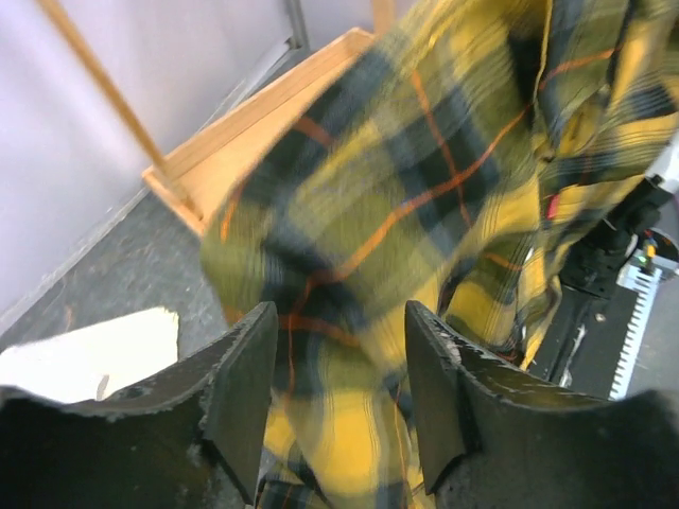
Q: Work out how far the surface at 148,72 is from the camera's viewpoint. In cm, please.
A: approx. 70.9 centimeters
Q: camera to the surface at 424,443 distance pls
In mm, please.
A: approx. 106 millimeters
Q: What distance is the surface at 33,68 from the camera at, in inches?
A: approx. 22.0 inches
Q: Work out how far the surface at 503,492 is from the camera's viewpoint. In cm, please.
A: approx. 6.2 centimeters
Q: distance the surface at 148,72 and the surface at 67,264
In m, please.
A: approx. 0.362 meters
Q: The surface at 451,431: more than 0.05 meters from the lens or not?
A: yes
